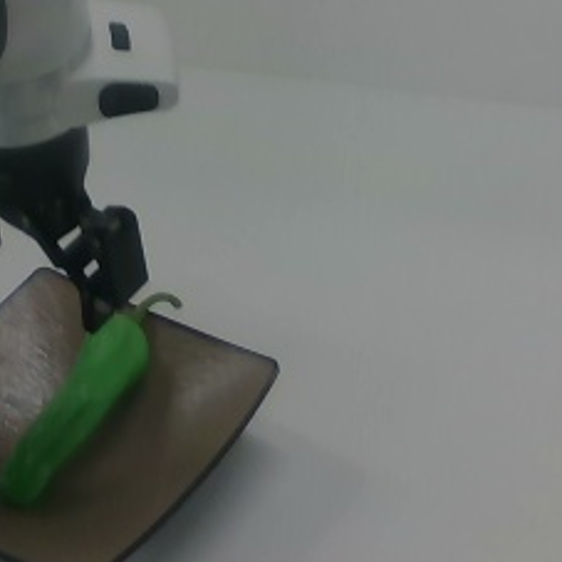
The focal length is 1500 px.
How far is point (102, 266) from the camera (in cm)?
83.2
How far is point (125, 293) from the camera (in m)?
0.852
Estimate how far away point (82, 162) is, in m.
0.825
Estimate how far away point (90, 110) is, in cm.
77.4
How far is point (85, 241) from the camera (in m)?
0.864
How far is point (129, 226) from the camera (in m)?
0.830
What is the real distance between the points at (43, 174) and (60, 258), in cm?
7.0
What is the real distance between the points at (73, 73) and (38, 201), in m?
0.093
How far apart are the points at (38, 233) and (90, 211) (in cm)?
3.4
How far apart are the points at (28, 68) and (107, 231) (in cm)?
12.3
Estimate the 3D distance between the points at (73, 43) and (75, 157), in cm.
8.6
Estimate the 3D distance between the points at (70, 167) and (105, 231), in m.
0.040
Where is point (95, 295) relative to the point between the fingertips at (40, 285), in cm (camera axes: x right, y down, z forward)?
3.3, -0.1, -6.5
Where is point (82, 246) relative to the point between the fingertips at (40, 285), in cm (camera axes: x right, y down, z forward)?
2.6, -3.0, -6.6
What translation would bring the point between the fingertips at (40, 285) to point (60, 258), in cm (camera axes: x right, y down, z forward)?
1.3, -2.3, -7.5
